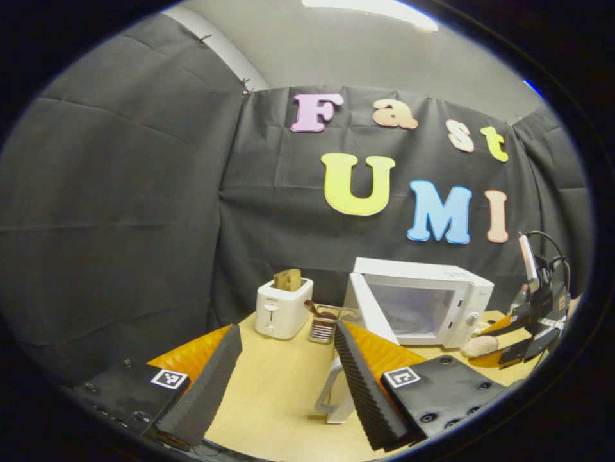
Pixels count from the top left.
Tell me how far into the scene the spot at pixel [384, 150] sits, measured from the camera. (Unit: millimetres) The camera is 930mm from the spot at pixel [384, 150].
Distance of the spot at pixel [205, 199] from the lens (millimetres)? 826mm.
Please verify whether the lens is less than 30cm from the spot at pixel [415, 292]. No.
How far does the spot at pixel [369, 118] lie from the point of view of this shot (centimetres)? Its depth is about 95.6cm.
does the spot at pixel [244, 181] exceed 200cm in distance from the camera No.
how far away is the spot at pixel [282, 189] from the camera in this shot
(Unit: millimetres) Maybe 954mm.
